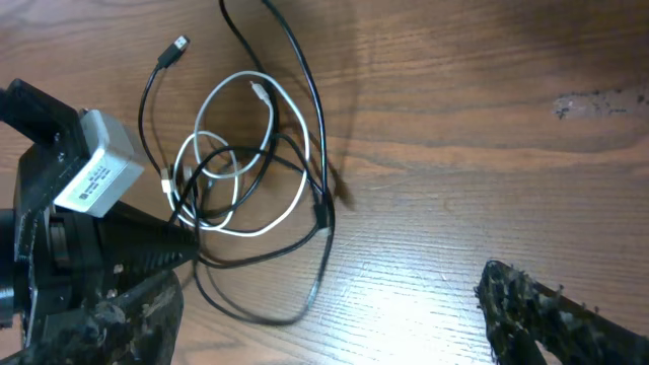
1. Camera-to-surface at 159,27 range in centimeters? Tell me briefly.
Approximately 38.9 cm.
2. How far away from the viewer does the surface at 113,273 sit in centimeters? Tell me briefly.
About 18.9 cm.
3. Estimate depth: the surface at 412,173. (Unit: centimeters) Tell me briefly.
About 26.1 cm from the camera.
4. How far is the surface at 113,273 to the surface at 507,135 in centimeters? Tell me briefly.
roughly 26.9 cm
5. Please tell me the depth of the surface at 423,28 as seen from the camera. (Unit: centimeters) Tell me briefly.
Close to 25.4 cm.
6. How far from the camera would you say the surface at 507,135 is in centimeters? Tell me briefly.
23.0 cm or so.
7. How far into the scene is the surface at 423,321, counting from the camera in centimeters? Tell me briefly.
Roughly 26.0 cm from the viewpoint.
